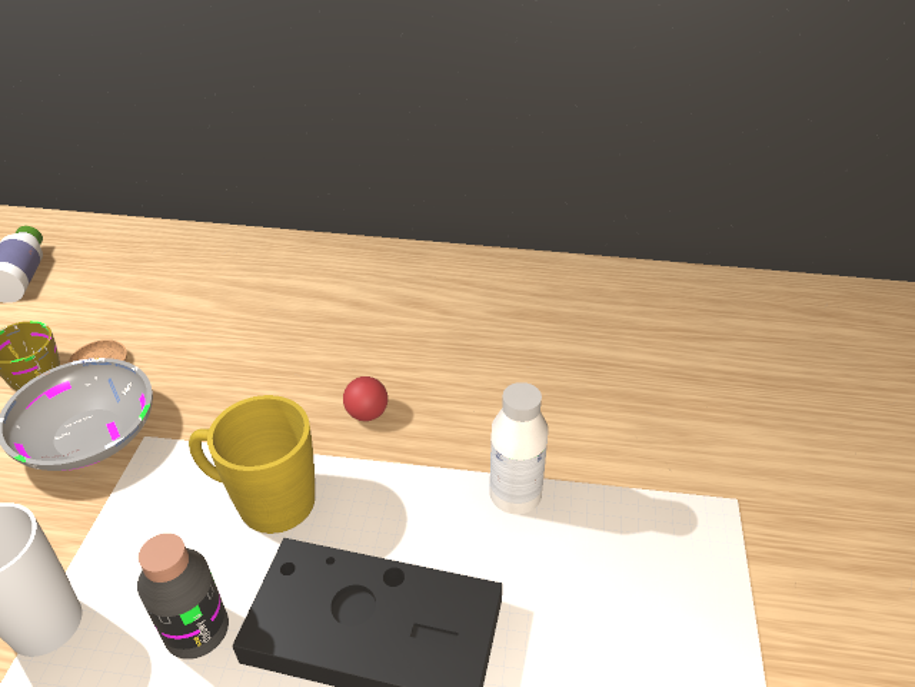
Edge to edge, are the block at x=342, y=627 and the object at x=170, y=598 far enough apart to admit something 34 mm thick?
No.
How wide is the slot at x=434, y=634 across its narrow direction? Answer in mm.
11 mm.
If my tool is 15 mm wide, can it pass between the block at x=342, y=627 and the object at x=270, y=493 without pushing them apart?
Yes.
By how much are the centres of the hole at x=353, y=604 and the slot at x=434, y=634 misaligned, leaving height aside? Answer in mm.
64 mm.
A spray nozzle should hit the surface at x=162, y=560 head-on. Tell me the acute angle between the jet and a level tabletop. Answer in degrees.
89°.
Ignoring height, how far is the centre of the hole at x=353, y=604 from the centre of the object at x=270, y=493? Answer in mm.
139 mm.
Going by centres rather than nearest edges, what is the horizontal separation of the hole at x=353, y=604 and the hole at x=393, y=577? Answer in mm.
37 mm.
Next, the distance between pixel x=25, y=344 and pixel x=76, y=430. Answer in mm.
137 mm.
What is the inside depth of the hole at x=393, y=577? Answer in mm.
16 mm.
